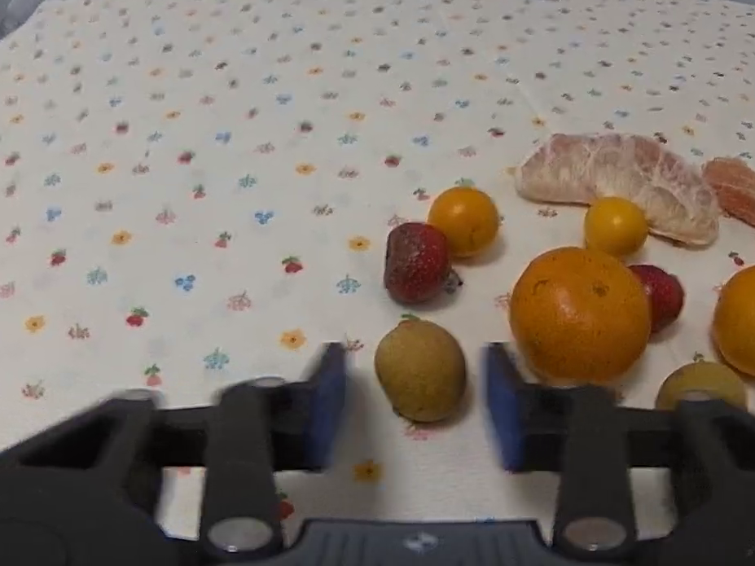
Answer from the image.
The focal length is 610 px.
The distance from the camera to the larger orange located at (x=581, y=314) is 16 cm.
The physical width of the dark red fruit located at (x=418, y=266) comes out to 2 cm.
